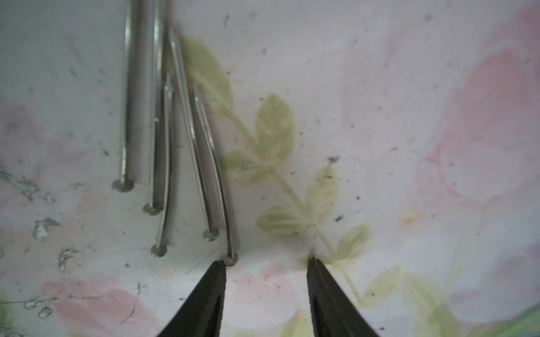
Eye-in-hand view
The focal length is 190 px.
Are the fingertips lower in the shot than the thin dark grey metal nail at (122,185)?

yes

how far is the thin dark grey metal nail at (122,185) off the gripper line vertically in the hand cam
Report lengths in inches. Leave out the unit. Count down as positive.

-1.9

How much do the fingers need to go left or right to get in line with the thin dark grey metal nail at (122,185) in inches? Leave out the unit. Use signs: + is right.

-2.2

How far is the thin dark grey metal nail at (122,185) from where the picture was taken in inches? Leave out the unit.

2.9

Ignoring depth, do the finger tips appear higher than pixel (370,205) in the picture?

no

